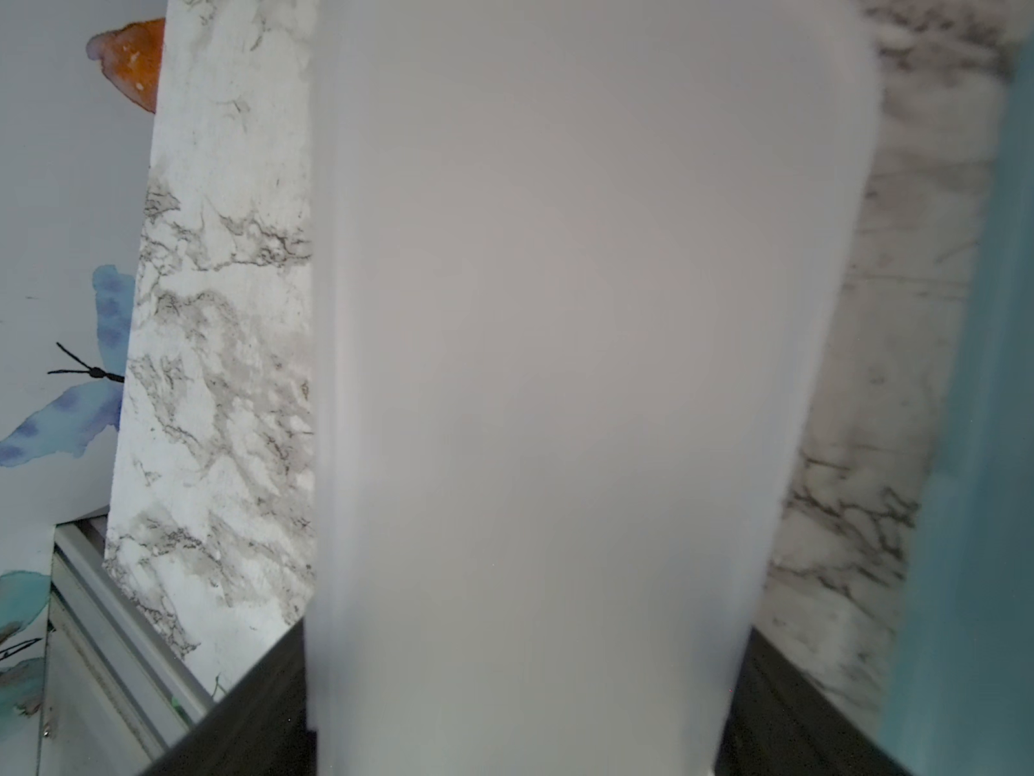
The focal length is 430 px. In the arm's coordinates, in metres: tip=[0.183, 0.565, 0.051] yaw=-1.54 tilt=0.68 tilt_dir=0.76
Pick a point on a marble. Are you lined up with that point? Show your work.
Marble: at (212, 489)
Where the gripper would land, going straight down: (589, 570)
Error right in the image ≈ -0.200 m
Error up in the image ≈ 0.004 m
Image right, in the arm's axes = (cos(yaw), sin(yaw)) = (cos(-1.54), sin(-1.54)) = (0.031, -1.000)
Image up, in the arm's axes = (-sin(yaw), cos(yaw)) = (1.000, 0.031)
Move = error right * image right + error up * image up = -0.200 * (0.031, -1.000) + 0.004 * (1.000, 0.031) = (-0.002, 0.200) m
Goal = tip + move = (0.183, 0.565) + (-0.002, 0.200) = (0.181, 0.765) m
Length of the move = sqrt((-0.002)^2 + 0.200^2) = 0.200 m
Lined up (within 0.02 m)? 0.200 >= 0.02, so no
